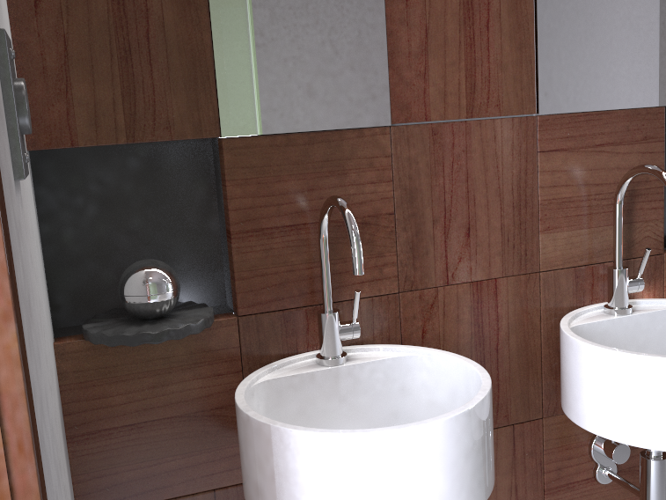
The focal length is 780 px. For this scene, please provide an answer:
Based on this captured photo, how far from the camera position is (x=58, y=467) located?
3.31 feet

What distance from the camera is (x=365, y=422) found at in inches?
56.0

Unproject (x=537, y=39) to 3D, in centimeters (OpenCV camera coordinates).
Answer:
(40, -41, 152)

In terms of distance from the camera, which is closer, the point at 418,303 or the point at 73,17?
the point at 73,17

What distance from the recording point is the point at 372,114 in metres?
1.43

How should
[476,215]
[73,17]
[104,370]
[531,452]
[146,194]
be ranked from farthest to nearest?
[531,452] > [476,215] > [146,194] > [104,370] > [73,17]

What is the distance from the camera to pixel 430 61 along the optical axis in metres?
1.45

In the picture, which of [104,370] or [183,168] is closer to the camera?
[104,370]

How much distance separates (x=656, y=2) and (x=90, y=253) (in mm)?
1227

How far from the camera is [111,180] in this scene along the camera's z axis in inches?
55.5

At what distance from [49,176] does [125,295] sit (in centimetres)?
27

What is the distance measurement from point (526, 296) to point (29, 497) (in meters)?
1.14

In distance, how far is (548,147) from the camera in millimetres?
1561

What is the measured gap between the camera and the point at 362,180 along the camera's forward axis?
1441 mm

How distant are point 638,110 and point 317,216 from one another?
2.40ft

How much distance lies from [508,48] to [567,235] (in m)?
0.40

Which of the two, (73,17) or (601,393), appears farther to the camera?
(601,393)

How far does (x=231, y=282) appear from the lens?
4.66ft

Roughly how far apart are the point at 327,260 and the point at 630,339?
0.68 m

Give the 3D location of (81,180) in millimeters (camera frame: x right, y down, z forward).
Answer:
(-447, -124, 1394)

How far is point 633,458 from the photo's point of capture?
1.75 m

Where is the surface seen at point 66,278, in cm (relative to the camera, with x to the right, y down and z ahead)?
(-48, 5, 141)

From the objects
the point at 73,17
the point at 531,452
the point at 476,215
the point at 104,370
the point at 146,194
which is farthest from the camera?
the point at 531,452
